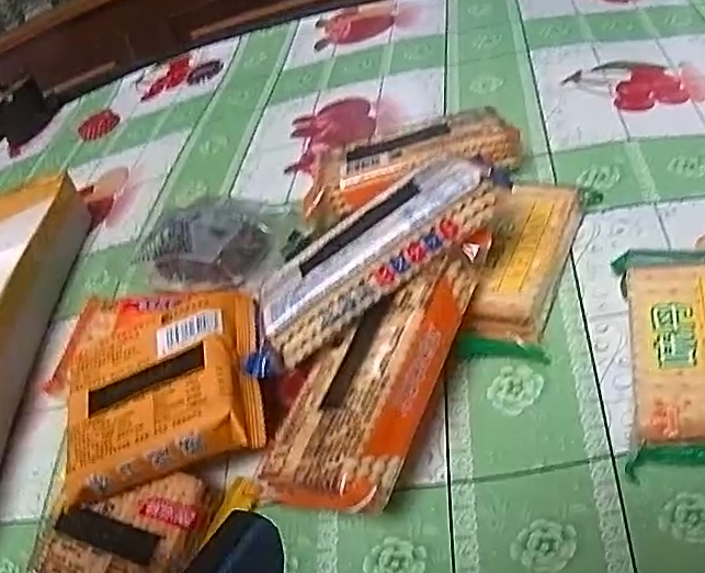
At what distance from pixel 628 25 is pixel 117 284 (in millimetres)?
387

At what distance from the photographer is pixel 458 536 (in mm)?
212

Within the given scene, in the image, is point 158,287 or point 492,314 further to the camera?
point 158,287

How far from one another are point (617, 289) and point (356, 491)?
141 millimetres

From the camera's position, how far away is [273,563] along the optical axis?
0.347 feet

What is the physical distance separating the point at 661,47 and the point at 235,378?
351 mm

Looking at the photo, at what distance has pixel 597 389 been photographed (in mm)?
235

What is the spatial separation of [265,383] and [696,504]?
0.17m

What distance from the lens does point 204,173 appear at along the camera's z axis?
1.450ft

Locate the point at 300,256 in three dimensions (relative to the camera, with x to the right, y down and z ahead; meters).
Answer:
(-0.021, -0.012, 0.275)

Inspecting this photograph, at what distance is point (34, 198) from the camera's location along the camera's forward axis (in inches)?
17.22

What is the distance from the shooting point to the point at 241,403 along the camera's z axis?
0.806 feet

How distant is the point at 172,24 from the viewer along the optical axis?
1231 mm

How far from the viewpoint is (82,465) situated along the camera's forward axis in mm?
242

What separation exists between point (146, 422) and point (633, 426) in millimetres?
177

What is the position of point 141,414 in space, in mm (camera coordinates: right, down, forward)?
(-83, 47, 249)

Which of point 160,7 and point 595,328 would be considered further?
point 160,7

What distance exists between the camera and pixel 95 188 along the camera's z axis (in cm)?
48.9

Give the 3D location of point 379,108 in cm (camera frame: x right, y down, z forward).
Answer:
(1.4, -11.6, 43.3)

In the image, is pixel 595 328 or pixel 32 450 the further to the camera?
pixel 32 450

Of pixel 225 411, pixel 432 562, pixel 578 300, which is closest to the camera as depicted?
pixel 432 562

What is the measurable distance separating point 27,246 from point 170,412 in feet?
0.61

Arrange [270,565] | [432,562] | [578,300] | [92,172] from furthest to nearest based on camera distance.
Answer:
[92,172]
[578,300]
[432,562]
[270,565]
